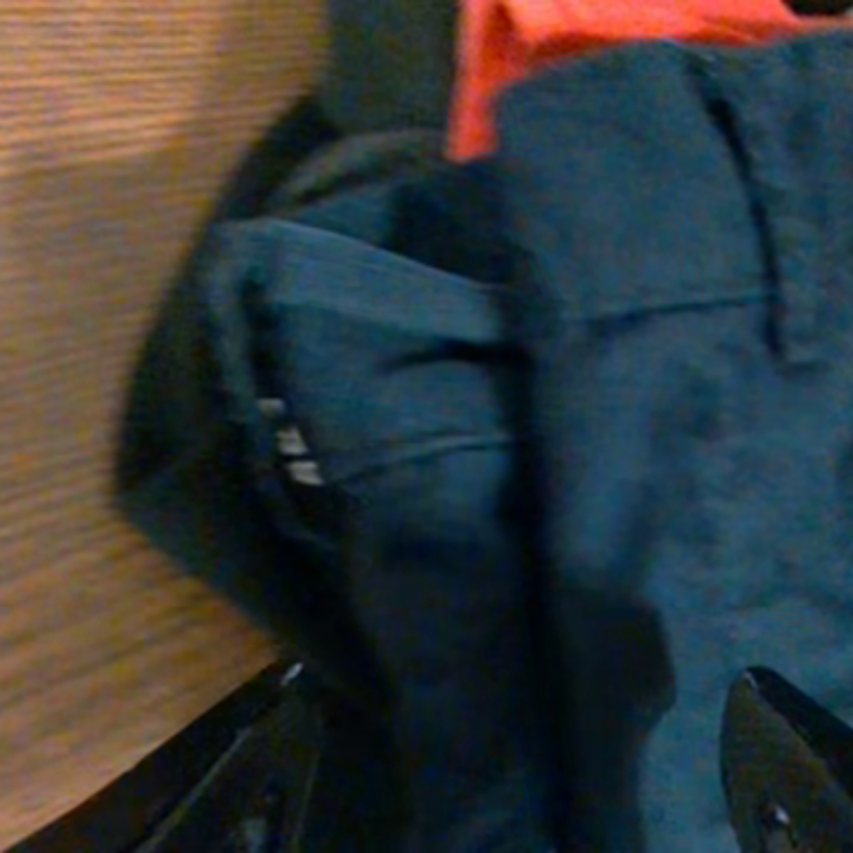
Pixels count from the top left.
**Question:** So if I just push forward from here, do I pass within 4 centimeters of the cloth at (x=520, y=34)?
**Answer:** No

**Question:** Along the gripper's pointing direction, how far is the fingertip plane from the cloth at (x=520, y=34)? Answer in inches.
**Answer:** 2.9

